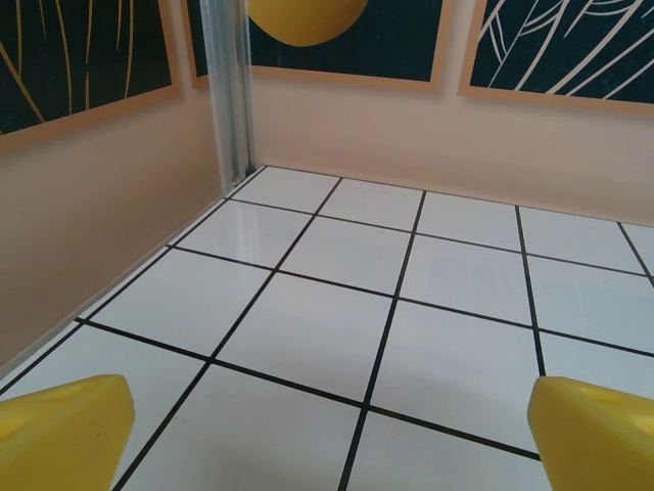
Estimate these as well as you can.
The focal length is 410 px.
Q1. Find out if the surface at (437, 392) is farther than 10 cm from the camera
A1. yes

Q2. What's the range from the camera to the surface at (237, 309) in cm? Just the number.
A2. 29.2

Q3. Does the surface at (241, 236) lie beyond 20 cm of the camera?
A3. yes

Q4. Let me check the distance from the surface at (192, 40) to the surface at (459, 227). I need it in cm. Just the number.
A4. 33.7

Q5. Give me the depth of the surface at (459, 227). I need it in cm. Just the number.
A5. 39.9

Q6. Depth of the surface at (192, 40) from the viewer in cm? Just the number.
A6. 42.2

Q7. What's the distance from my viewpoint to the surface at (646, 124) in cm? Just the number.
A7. 39.0

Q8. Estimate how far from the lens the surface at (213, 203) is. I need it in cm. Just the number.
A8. 43.7

